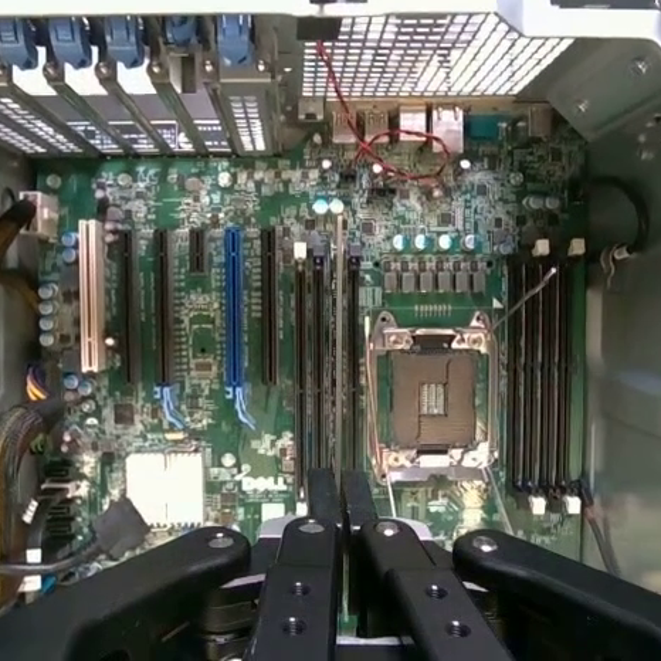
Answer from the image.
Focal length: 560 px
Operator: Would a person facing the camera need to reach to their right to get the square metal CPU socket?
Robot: no
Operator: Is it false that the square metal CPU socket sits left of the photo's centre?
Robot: yes
